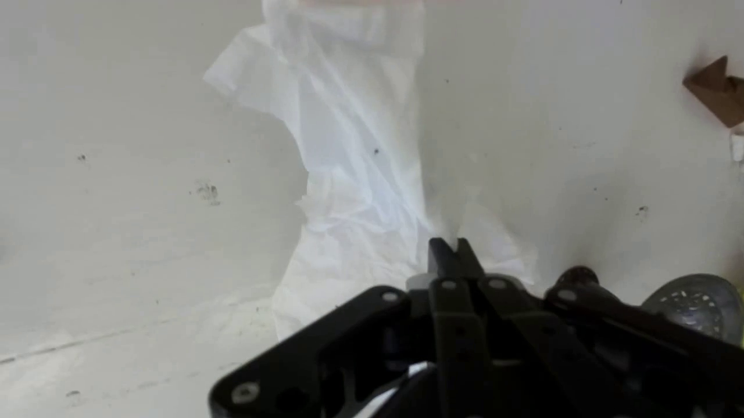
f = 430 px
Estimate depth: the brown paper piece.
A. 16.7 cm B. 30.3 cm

B

